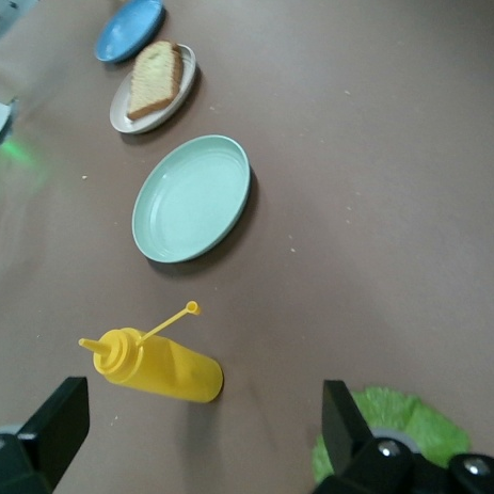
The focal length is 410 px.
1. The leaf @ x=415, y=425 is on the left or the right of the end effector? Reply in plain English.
Easy: right.
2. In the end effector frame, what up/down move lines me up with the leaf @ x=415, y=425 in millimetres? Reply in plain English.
Jog 106 mm down.
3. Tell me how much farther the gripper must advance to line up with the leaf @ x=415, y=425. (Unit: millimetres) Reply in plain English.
Looks like 149 mm.
